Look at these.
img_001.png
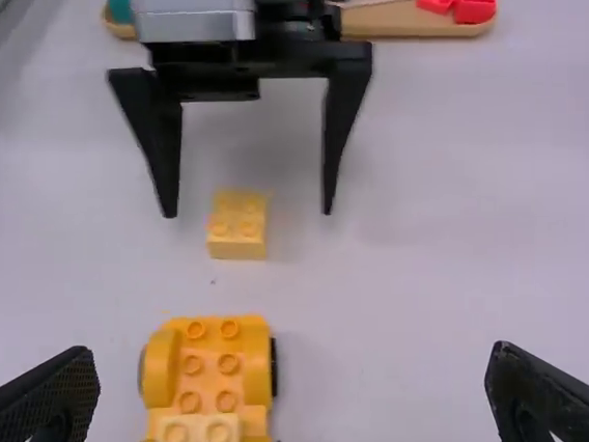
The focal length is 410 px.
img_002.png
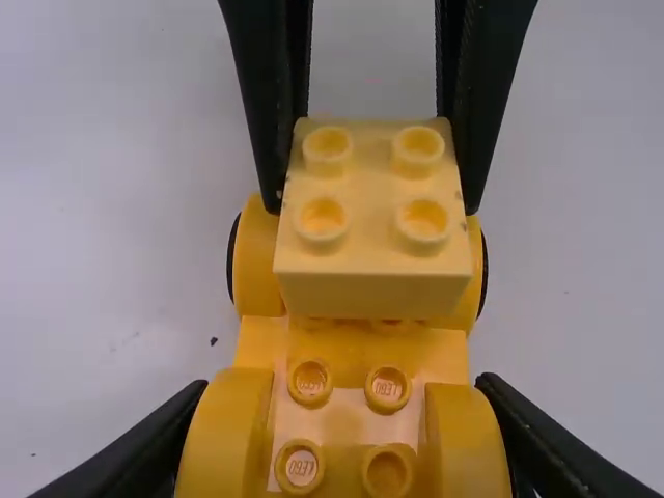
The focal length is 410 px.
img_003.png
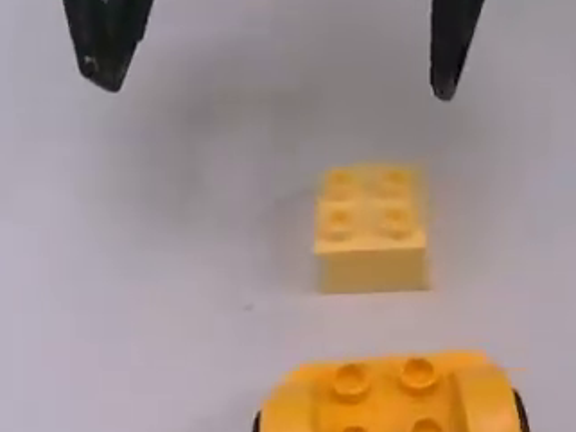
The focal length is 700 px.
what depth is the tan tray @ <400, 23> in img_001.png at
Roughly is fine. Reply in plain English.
It's 15 inches away.
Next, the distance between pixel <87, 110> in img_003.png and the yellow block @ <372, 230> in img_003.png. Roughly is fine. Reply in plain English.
Approximately 6 inches.
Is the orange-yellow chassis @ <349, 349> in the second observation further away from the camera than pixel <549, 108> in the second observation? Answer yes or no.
No
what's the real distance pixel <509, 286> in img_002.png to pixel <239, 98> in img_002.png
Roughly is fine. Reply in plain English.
It comes to 5 inches.
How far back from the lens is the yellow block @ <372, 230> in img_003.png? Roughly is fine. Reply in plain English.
Roughly 8 inches.
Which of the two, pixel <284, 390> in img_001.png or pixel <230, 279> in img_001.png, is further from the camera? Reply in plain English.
Looks like pixel <230, 279> in img_001.png.
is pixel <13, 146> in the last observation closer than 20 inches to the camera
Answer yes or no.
Yes
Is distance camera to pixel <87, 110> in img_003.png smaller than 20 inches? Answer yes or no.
Yes
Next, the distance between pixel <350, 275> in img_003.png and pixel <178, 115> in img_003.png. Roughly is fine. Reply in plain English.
I get 4 inches.
